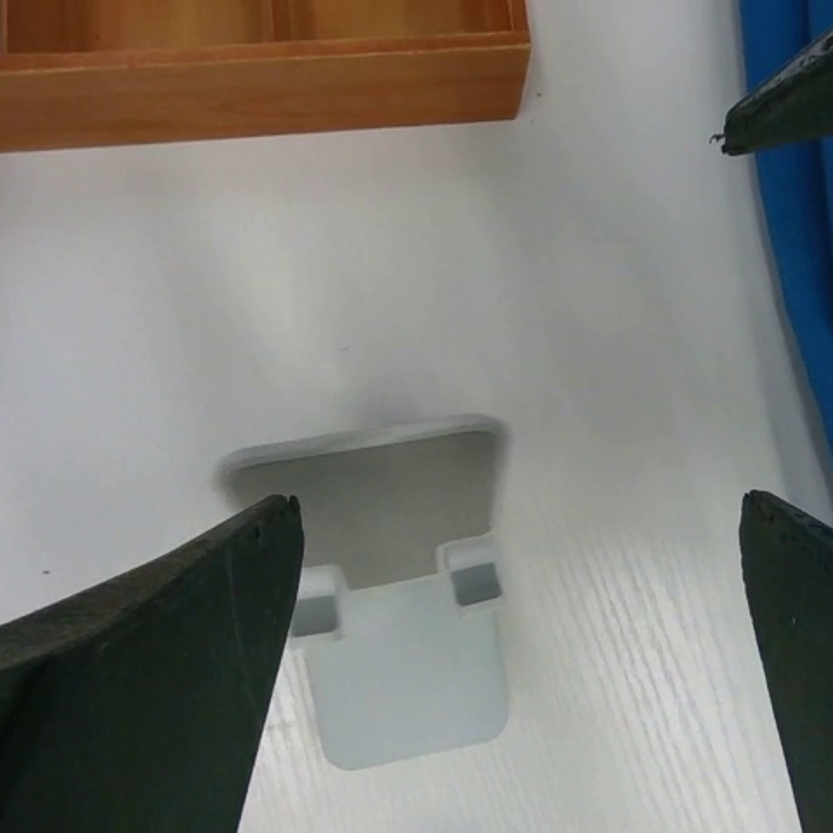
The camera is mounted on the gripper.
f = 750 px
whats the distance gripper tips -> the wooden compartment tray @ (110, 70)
roughly 0.21 m

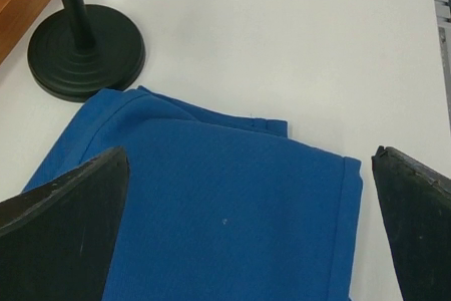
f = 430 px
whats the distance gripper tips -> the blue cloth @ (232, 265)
roughly 0.20 m

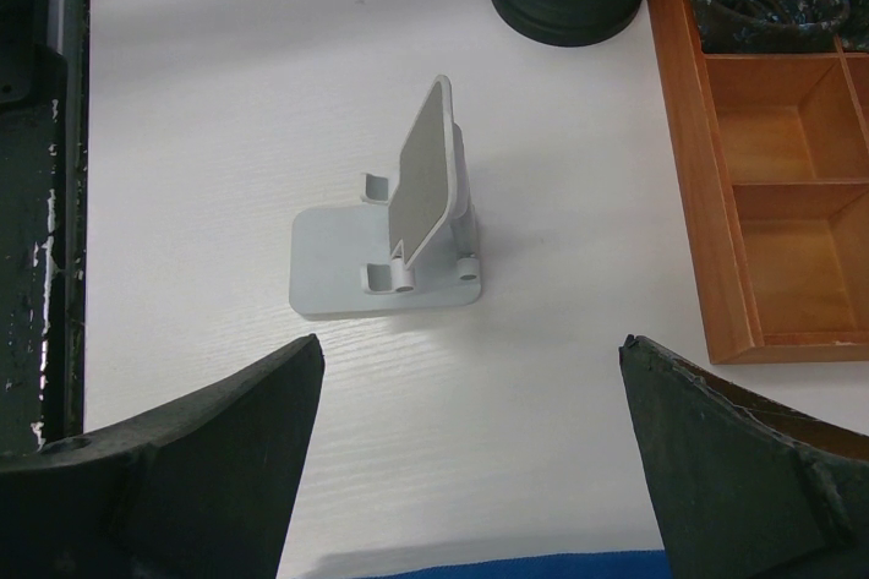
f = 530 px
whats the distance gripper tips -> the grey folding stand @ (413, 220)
roughly 0.10 m

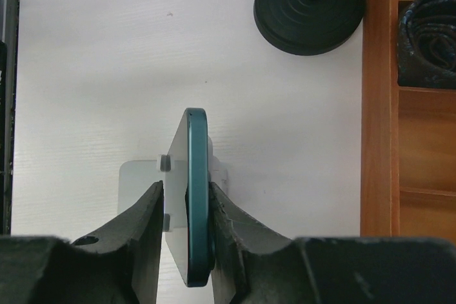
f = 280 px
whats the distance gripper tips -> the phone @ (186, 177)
roughly 0.04 m

